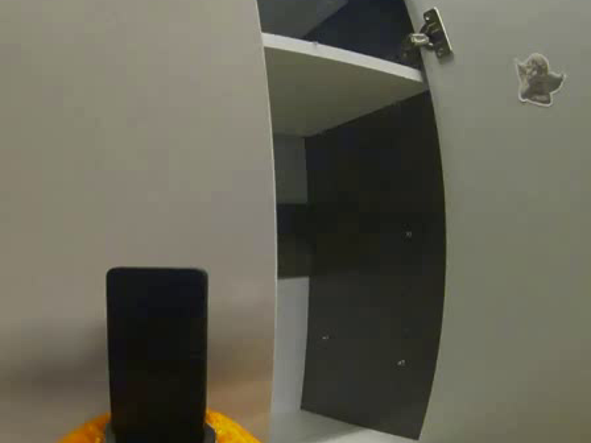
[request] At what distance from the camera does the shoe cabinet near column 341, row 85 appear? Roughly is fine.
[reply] Roughly 15 in from the viewpoint.
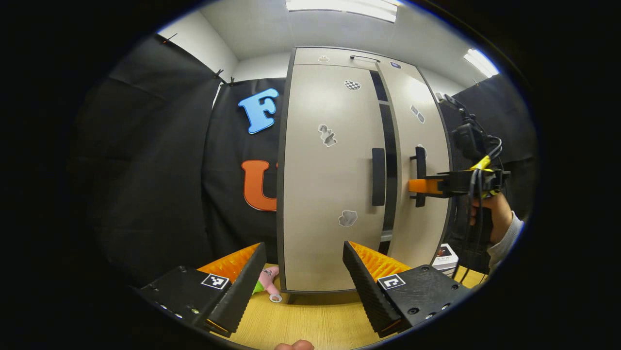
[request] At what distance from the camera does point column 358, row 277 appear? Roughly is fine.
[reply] Roughly 3 in from the viewpoint.
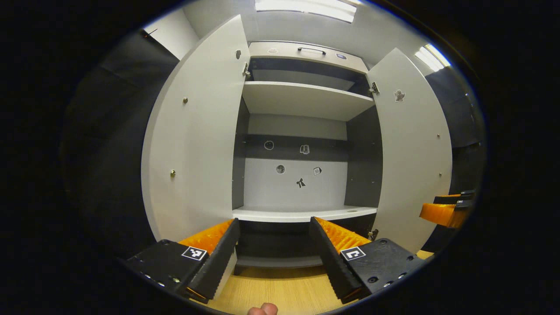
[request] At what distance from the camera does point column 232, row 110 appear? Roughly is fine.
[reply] Roughly 11 in from the viewpoint.
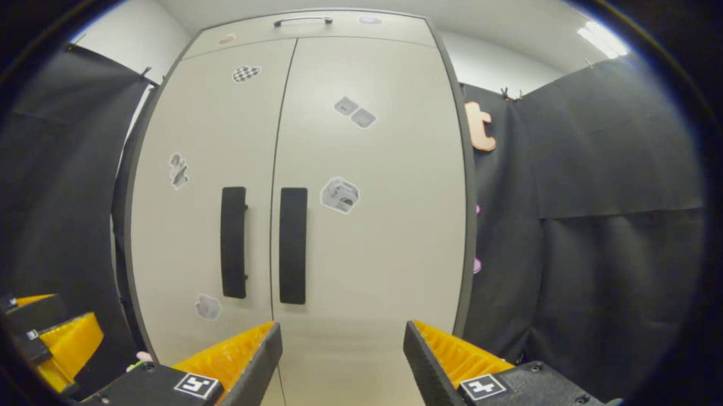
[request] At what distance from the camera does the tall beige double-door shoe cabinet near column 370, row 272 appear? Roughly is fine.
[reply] Roughly 12 in from the viewpoint.
